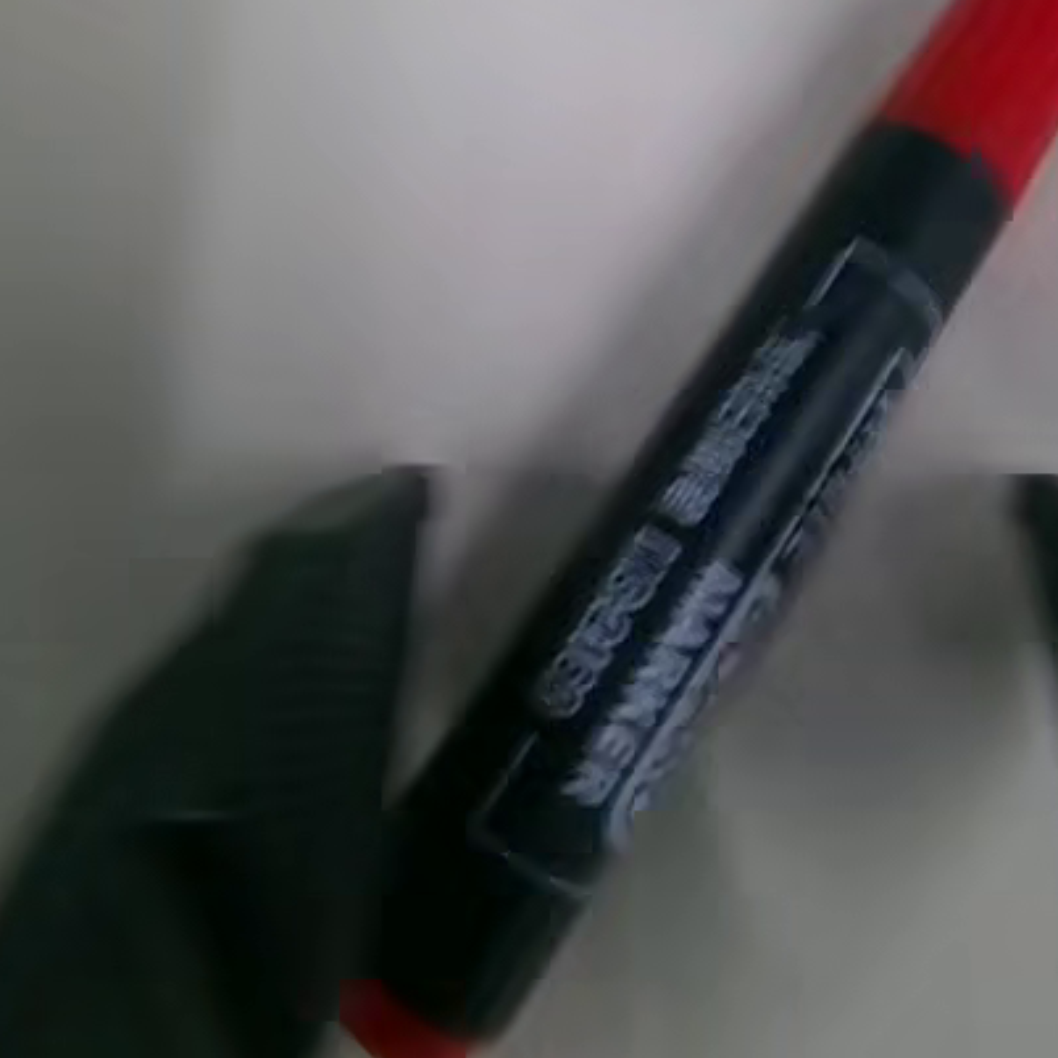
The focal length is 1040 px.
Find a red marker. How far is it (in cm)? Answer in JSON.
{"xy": [667, 601], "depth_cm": 8.4}
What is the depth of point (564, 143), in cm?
11.1
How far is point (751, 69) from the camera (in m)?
0.11
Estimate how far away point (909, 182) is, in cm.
9.6
